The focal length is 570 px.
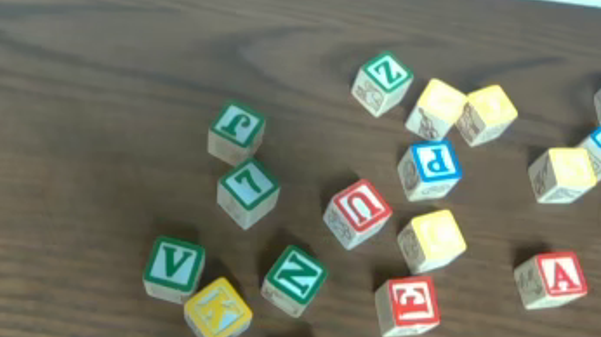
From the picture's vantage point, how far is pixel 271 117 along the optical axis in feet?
1.407

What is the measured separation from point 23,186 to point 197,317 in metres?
0.156

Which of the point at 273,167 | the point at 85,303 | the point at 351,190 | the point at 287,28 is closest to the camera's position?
the point at 85,303

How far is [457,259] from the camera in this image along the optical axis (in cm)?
39.7

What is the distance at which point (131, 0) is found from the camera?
0.461 metres

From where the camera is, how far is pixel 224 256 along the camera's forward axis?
370 mm

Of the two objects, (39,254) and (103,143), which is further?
(103,143)

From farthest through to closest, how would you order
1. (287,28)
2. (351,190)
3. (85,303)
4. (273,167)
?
(287,28)
(273,167)
(351,190)
(85,303)

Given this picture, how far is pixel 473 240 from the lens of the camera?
0.406 m

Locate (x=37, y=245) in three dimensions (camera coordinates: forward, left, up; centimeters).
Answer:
(35.2, 17.0, -5.0)

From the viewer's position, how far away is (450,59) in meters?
0.484

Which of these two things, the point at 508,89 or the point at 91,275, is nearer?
the point at 91,275

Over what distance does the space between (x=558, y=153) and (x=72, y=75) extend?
14.15 inches

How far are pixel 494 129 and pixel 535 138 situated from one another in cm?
5.4

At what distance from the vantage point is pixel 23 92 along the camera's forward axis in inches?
15.92

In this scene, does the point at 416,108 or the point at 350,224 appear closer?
the point at 350,224

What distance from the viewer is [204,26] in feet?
1.510

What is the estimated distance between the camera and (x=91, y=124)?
0.401m

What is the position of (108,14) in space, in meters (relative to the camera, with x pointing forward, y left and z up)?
(0.451, 0.153, 0.121)

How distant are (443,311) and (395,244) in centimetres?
5.6

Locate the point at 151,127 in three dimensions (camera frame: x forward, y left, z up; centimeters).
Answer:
(40.8, 10.8, 2.9)

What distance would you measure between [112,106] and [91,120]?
1.9cm

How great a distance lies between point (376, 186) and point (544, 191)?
0.124 m
